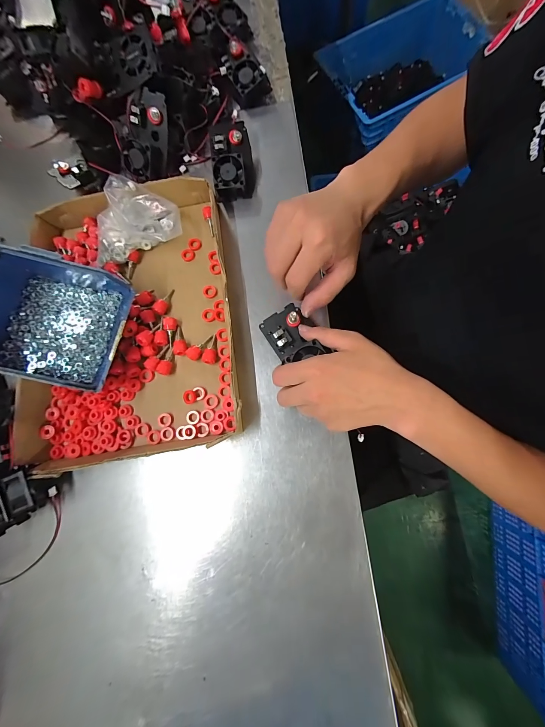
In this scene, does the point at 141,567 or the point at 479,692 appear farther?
the point at 479,692

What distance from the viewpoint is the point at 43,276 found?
0.33m

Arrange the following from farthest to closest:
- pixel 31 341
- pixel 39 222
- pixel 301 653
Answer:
pixel 39 222, pixel 31 341, pixel 301 653

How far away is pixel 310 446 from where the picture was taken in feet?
0.99

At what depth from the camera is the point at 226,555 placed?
0.954ft

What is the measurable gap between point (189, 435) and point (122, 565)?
5.80 inches

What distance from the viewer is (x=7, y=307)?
321mm

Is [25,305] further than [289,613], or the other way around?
[25,305]

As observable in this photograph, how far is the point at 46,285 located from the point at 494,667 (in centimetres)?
169.5

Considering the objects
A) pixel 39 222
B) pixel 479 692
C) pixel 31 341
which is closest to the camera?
pixel 31 341

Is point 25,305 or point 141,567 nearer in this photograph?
point 141,567

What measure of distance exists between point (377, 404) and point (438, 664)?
1384 mm

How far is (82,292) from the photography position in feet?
1.10

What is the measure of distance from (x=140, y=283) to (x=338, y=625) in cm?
44.2

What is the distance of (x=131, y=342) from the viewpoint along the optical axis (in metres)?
0.33

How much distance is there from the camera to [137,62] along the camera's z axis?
1.061ft

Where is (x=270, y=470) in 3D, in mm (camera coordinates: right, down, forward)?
(-1, 116, 304)

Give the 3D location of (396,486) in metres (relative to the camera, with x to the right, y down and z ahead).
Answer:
(0.227, 0.221, 0.493)

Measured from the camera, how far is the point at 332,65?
1076mm

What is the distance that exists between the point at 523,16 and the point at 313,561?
1.692ft

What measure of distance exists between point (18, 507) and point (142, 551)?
12.4cm

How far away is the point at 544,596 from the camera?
72.9 centimetres

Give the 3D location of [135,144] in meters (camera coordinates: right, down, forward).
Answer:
(-0.170, -0.276, 0.352)
